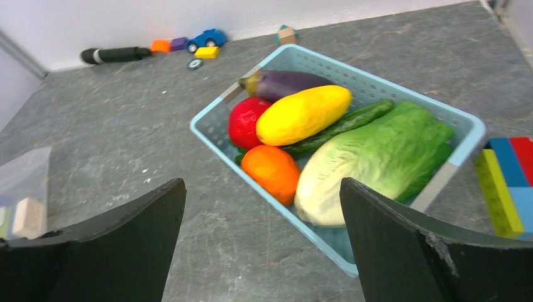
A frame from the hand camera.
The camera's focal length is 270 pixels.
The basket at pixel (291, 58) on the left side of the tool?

No.

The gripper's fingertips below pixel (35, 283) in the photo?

No.

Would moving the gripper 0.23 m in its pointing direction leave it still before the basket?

Yes.

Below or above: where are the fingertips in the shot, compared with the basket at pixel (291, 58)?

Below.

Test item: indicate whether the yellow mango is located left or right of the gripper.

Right.

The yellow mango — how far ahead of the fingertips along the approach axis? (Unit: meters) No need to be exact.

0.15 m.

